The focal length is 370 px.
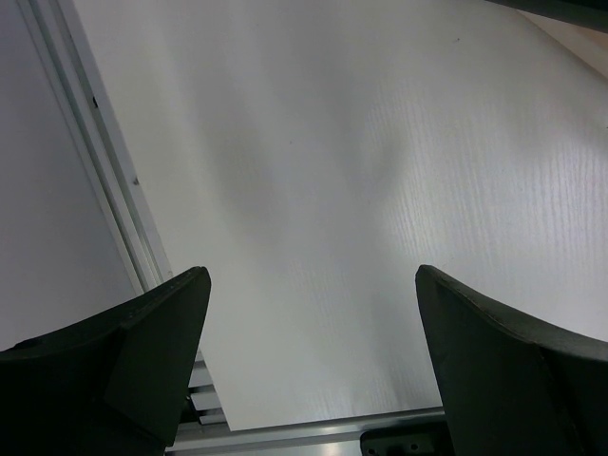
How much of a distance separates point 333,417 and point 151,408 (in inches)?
11.75

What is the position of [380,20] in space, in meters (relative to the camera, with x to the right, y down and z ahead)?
(0.051, -0.147, 0.260)

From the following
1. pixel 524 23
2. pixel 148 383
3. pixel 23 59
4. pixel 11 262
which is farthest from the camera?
pixel 23 59

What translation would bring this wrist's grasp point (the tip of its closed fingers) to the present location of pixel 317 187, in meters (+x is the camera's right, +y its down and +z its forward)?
(0.006, -0.052, 0.149)

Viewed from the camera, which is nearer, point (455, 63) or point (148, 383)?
point (148, 383)

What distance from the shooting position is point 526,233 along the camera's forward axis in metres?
0.286

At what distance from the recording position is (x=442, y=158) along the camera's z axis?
0.917 ft

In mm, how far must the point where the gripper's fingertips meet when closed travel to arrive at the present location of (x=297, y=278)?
174

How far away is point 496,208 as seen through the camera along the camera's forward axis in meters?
0.284

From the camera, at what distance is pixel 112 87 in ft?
0.981

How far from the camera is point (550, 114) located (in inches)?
10.30

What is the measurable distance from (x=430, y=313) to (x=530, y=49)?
22.4 cm

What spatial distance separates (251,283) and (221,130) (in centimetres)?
13.2

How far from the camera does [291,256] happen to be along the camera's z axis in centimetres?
31.7

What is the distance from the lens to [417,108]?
0.273 metres

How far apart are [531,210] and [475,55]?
122 mm

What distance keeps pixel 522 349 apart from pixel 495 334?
1.1 cm

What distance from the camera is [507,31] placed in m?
0.252

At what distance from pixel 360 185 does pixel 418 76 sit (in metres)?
0.089

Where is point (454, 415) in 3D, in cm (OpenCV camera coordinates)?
(4.3, 5.6, 10.9)

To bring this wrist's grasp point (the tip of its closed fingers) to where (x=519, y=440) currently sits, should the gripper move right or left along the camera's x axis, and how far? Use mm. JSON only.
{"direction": "right", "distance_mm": 43}

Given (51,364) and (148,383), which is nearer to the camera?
(51,364)

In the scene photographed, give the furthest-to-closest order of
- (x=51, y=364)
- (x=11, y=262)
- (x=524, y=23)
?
(x=11, y=262), (x=524, y=23), (x=51, y=364)

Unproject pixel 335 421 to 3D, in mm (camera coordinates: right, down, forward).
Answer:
(26, 187, 358)

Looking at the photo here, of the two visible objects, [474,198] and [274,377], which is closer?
[474,198]

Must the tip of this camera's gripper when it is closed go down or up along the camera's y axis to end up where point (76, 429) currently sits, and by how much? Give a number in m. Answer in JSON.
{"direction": "down", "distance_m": 0.019}

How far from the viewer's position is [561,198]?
0.904 feet
